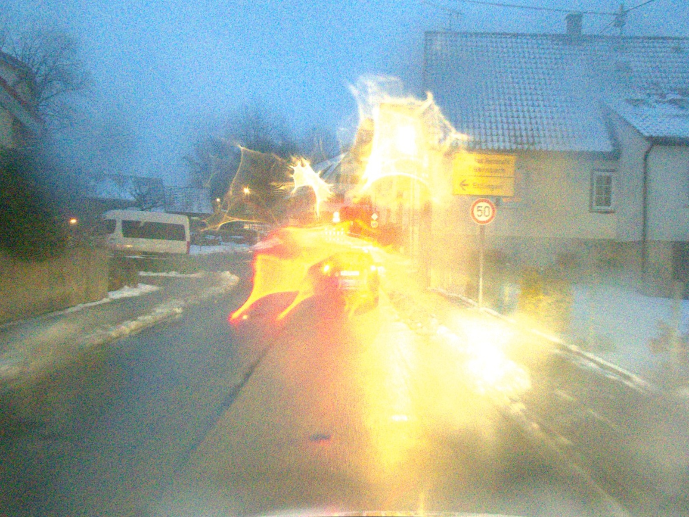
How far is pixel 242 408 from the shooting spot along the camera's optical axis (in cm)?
696

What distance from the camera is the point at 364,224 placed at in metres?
71.1

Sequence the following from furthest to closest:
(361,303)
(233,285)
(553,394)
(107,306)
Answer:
(233,285), (361,303), (107,306), (553,394)

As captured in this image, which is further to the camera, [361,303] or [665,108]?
[665,108]

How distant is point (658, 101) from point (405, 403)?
2167 centimetres

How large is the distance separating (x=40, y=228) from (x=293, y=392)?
7.41m

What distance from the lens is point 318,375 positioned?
341 inches

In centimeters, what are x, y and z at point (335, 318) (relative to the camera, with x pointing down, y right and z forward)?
(126, -20, 1534)

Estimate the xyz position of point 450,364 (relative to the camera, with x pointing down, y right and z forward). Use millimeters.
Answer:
(1347, 1411, 9244)

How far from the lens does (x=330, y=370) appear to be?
8872mm

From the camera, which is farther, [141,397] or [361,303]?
[361,303]

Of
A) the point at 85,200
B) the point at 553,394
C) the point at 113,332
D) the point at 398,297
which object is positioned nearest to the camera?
the point at 553,394

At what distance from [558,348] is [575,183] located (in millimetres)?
15154

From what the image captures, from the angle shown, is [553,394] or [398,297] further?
[398,297]

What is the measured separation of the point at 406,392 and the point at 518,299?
6702mm

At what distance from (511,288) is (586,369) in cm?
774

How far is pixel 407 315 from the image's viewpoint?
16.0m

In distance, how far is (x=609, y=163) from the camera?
23957 millimetres

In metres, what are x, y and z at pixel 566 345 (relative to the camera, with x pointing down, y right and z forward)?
(1.23, 3.29, 10.25)

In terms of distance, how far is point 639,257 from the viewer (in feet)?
71.9

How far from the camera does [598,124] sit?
24369 millimetres

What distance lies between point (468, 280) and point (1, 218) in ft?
32.4

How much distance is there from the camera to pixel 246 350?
1068 centimetres
